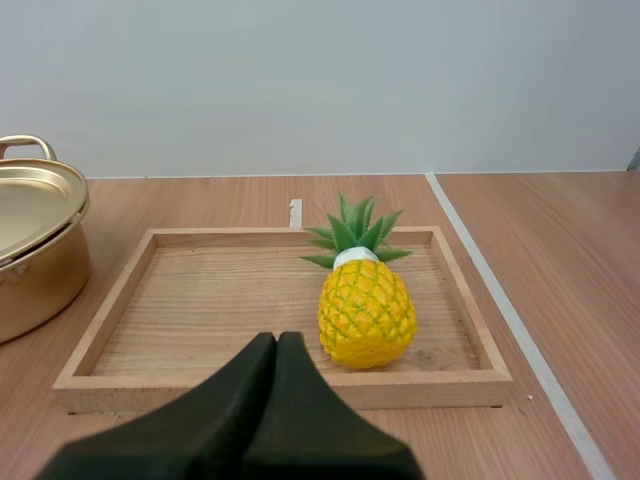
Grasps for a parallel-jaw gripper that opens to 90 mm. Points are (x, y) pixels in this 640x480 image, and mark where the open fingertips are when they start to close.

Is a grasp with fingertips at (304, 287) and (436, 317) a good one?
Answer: Yes

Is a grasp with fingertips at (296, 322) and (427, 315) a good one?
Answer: Yes

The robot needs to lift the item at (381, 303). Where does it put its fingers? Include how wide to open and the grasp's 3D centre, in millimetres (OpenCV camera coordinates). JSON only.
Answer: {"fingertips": [[305, 284], [410, 276]], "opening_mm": 74, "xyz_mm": [25, 25, 271]}

